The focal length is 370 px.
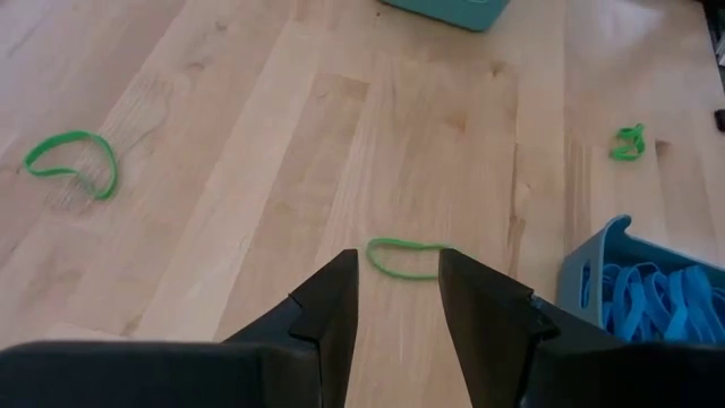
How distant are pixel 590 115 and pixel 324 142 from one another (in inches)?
10.28

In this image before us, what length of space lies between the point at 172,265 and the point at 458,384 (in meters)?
0.20

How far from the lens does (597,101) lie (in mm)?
364

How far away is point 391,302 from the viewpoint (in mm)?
255

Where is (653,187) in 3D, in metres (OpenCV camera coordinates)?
(0.260, -0.018, 0.329)

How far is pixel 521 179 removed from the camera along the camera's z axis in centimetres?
31.2

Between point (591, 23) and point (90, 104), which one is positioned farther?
point (591, 23)

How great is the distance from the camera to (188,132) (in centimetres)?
28.7

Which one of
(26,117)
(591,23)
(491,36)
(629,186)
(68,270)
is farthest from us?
(591,23)

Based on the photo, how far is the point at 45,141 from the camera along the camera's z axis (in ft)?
0.88

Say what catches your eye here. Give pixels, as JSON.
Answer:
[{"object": "green band", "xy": [404, 260]}]

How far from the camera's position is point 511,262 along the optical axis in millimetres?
280

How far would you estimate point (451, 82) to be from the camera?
13.65 inches

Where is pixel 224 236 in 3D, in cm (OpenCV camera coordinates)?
(-9.9, 2.0, 25.7)

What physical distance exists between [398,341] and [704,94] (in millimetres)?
427

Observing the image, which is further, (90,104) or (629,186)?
(629,186)

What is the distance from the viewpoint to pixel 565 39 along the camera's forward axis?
39.6 cm

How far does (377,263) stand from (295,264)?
0.06m
